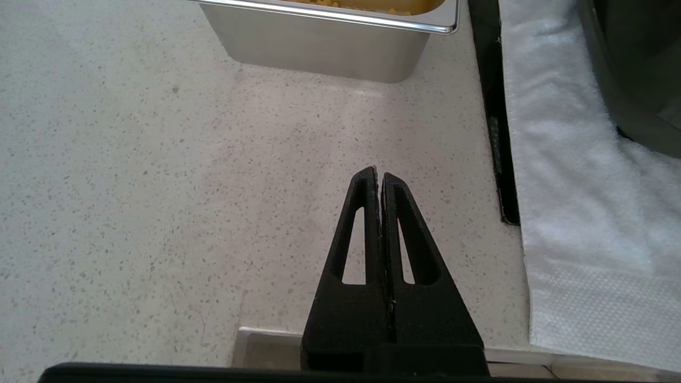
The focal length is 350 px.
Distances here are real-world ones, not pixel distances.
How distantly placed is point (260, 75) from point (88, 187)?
0.686ft

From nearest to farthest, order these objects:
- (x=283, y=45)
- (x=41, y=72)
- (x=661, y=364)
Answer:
(x=661, y=364)
(x=283, y=45)
(x=41, y=72)

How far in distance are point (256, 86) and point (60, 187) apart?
0.713 ft

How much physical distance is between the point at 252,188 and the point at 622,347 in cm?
33.0

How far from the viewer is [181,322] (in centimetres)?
27.5

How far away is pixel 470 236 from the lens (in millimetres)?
303

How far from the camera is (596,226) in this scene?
0.976 feet

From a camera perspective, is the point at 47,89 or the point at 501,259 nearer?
the point at 501,259

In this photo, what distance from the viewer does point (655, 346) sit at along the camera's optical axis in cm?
26.2

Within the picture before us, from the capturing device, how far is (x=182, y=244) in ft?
0.998

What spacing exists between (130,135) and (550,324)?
0.427m

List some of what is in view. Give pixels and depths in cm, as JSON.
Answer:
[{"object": "white towel", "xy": [574, 186], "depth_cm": 31.4}, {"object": "steel tray", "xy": [330, 42], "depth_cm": 33.3}]

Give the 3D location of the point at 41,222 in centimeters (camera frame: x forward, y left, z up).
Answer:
(31.6, 27.7, -2.3)

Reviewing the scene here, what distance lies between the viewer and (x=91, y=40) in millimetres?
423

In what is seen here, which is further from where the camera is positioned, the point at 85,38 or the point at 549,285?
the point at 85,38

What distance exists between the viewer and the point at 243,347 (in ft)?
0.878

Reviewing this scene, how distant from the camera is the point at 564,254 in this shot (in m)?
0.290

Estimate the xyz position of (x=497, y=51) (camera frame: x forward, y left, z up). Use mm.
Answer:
(409, -185, 173)
